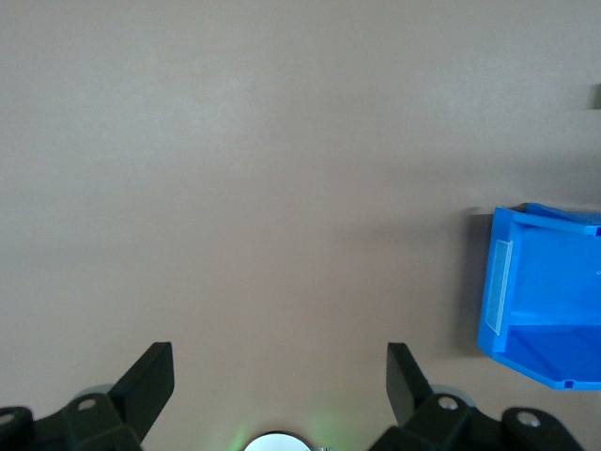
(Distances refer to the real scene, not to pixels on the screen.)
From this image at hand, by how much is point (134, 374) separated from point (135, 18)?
575 mm

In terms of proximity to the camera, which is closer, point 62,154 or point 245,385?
point 62,154

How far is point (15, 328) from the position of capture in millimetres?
659

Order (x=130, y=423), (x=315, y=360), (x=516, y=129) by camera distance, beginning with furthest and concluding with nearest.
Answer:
1. (x=315, y=360)
2. (x=516, y=129)
3. (x=130, y=423)

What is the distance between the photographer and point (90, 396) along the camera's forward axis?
0.108 m

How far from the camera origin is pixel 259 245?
61.1cm

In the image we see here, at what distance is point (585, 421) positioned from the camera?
0.680 m

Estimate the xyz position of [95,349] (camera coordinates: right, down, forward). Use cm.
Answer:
(-38.4, 22.1, 66.7)

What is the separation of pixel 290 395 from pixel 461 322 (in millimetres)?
339

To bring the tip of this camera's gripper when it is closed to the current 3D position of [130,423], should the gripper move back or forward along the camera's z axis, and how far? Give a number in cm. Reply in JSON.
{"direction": "back", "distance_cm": 4.9}

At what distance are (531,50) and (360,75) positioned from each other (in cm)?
25.4

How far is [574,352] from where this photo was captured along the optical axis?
22.91 inches

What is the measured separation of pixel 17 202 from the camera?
601 millimetres

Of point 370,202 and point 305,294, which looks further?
point 305,294

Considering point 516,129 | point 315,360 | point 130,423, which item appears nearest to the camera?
point 130,423

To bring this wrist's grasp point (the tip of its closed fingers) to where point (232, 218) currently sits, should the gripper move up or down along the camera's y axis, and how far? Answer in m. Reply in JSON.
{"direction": "up", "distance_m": 0.080}

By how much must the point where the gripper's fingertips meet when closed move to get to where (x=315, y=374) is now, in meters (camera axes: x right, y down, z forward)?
(0.032, 0.205, 0.505)

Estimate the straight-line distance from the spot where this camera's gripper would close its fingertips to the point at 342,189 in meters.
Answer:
0.445

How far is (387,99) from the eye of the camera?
1.802 ft

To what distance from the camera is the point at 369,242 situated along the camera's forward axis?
606mm

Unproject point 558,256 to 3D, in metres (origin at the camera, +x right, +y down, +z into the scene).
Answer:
(0.429, 0.045, 0.607)

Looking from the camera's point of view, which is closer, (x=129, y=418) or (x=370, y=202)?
(x=129, y=418)

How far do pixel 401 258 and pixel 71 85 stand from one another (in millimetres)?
590

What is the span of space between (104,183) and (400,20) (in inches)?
20.56

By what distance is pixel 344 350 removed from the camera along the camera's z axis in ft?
2.152

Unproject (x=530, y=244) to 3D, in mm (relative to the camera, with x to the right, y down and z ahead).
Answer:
(379, 25, 604)

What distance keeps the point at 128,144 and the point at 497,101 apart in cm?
57.5
